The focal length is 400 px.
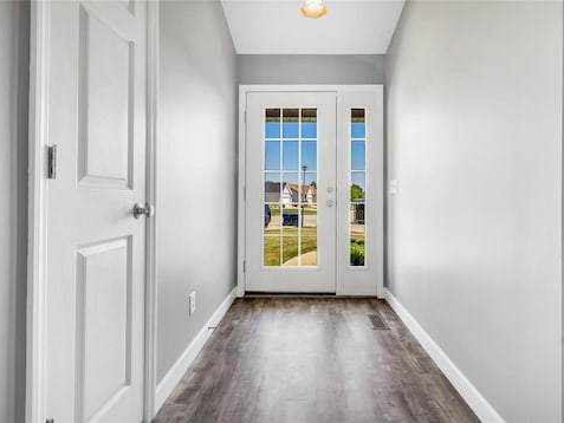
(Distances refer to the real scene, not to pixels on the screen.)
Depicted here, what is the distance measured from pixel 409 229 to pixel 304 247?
1.25 meters

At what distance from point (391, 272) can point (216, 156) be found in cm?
176

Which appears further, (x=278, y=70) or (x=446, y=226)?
(x=278, y=70)

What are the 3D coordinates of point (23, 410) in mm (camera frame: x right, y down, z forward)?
(-611, 472, 979)

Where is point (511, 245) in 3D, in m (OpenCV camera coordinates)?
(0.80, 0.12, 1.38)

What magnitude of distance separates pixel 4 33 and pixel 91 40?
0.36 m

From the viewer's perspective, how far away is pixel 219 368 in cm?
213

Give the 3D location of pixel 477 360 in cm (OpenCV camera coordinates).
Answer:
(82, 63, 167)

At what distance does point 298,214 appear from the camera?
3823 millimetres

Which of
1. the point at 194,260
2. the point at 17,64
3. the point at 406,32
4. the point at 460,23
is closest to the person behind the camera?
the point at 17,64

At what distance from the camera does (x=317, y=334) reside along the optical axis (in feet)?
8.72

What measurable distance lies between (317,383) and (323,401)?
0.54ft

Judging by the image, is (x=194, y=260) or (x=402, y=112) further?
(x=402, y=112)

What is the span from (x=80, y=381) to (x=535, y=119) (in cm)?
159

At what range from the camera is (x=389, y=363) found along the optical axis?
218 cm

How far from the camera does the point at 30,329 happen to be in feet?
3.24

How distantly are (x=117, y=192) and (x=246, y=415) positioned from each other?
1.03 m

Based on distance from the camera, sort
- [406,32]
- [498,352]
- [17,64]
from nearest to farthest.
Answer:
[17,64]
[498,352]
[406,32]

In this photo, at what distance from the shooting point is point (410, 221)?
110 inches

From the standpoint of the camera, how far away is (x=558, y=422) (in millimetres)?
1120

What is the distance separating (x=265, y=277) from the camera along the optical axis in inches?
151

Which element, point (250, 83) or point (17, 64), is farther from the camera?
point (250, 83)

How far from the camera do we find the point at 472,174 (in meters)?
1.71
